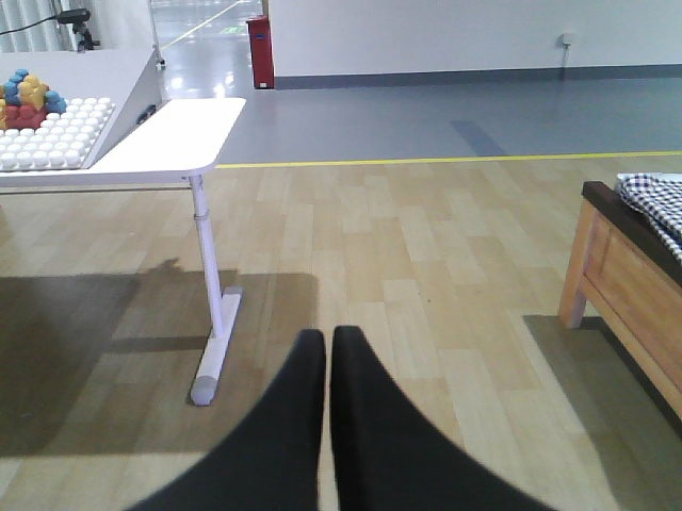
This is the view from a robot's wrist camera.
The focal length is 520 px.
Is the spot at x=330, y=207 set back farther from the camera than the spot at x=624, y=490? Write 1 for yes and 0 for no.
1
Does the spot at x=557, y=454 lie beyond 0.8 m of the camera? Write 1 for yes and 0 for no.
1
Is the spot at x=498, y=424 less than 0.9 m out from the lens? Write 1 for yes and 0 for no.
0
